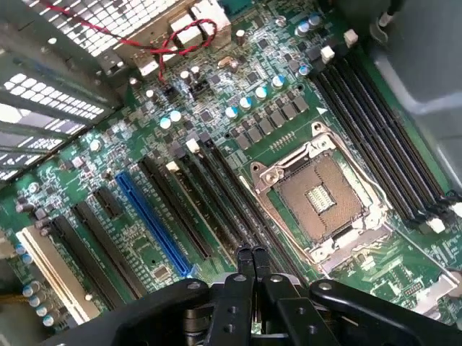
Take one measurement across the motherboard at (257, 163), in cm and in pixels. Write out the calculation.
Real span ~ 31.1 cm
Opposite edges: (32, 169), (434, 160)
Span in pixels = sqrt((434 - 32)**2 + (169 - 160)**2) = 402 px
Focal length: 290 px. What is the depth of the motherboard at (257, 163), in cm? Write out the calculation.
Distance from the camera = focal length * real span / span in pixels = 290 * 31.1 / 402 = 22.4 cm
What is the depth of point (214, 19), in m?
0.185
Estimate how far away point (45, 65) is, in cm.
13.1
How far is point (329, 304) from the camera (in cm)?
9.7
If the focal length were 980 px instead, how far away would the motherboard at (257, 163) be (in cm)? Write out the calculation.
Distance from the camera = focal length * real span / span in pixels = 980 * 31.1 / 402 = 75.8 cm
